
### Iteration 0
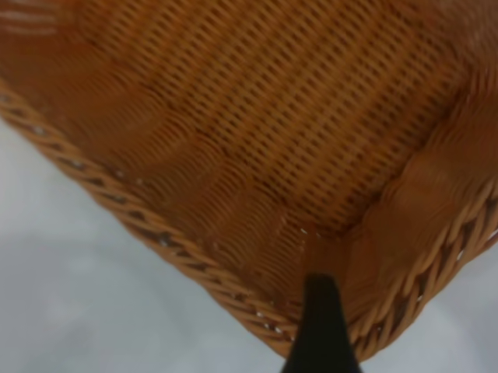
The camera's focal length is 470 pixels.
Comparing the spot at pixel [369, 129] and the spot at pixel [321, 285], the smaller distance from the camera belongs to the spot at pixel [321, 285].
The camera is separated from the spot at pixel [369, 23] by 25.6 centimeters.

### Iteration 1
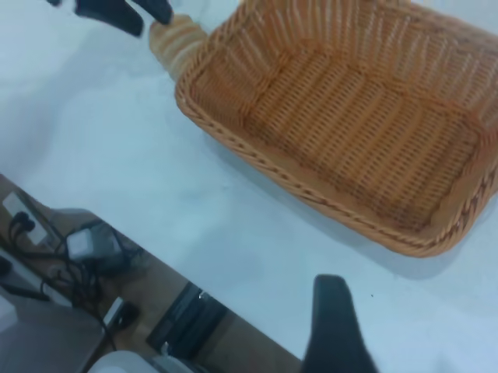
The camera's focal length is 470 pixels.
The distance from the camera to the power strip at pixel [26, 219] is 166.2 centimeters.
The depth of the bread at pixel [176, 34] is 53.7 centimeters.
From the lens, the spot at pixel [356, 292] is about 44.3 centimeters away.
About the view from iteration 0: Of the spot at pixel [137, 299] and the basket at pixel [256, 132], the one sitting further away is the spot at pixel [137, 299].
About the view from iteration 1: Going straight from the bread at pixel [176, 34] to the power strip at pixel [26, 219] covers 134.5 centimeters.
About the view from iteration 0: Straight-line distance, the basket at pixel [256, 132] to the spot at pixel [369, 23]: 8.4 centimeters.
